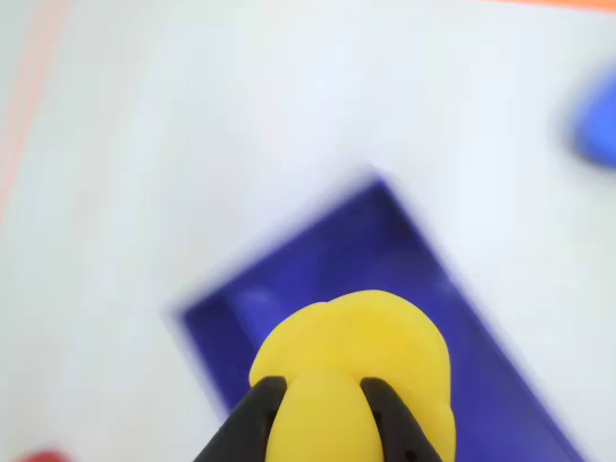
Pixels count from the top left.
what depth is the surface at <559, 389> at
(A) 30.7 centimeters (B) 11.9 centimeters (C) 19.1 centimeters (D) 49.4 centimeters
(C)

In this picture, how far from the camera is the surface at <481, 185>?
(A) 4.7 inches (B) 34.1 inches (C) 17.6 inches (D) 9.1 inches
(D)

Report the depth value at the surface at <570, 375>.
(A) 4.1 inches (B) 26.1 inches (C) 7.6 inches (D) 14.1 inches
(C)

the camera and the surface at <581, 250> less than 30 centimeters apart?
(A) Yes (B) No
(A)

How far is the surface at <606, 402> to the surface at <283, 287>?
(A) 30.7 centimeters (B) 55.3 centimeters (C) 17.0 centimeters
(C)

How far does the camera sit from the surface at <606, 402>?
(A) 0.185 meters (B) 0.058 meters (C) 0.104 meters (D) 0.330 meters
(A)

